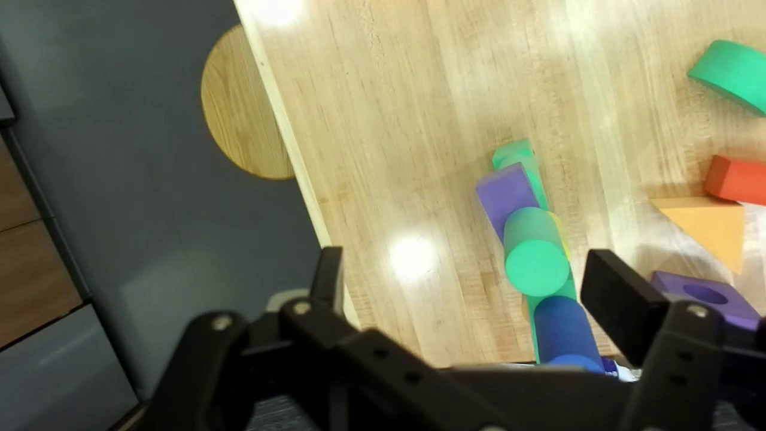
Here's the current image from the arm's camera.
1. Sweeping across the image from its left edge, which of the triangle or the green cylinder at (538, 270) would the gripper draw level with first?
The green cylinder.
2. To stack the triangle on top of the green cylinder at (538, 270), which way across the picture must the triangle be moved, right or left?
Left.
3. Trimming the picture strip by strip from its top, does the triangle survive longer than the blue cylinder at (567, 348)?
No.
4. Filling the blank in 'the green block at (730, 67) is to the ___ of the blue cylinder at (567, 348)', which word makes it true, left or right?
Right.
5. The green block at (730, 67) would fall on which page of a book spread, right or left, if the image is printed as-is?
Right.
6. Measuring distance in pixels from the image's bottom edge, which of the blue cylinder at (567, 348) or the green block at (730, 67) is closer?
The blue cylinder.
